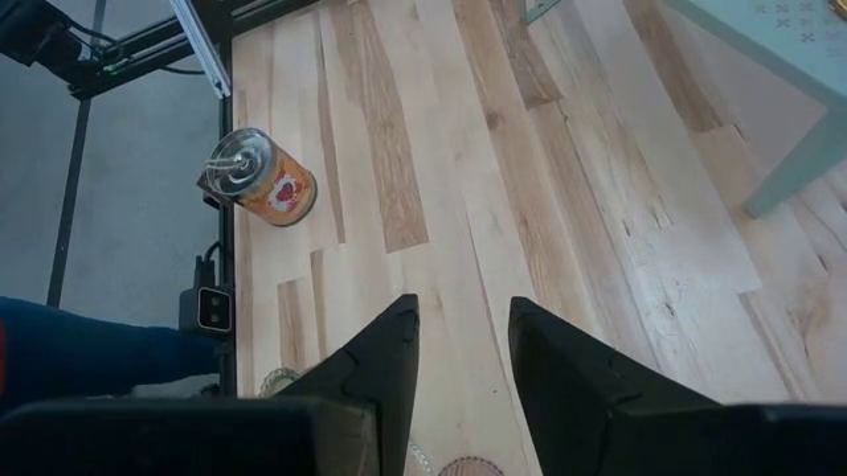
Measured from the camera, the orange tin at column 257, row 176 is 42.1 cm away.
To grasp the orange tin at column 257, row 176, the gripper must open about 7.2 cm.
